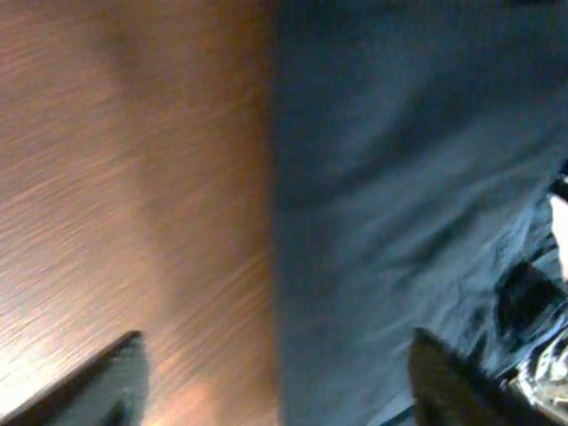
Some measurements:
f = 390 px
1. Next, the distance between point 553,186 and point 146,337. Use centimeters.
Best guess: 24.9 centimeters.
2. Out of point 250,273 and point 341,110, which one is the farther away?
That would be point 250,273.
3. Which one is less deep in the scene, point 553,186 or point 290,105?
Looks like point 290,105.
4. Please tell me the depth of point 342,97 as seen from the camera. Use centimeters.
14.8 centimeters.
5. How far from the camera would you say point 146,337 is, in centimeters?
Approximately 16.1 centimeters.
